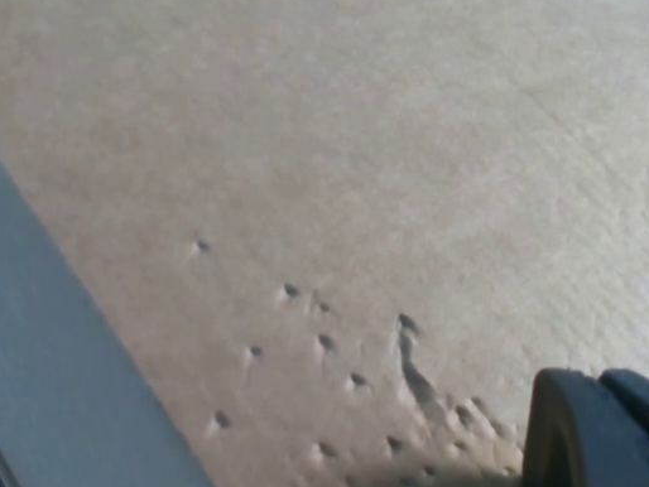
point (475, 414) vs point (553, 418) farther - point (475, 414)
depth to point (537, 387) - 115 mm
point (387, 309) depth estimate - 145 mm
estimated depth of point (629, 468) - 87 mm
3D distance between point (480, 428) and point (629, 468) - 48 mm
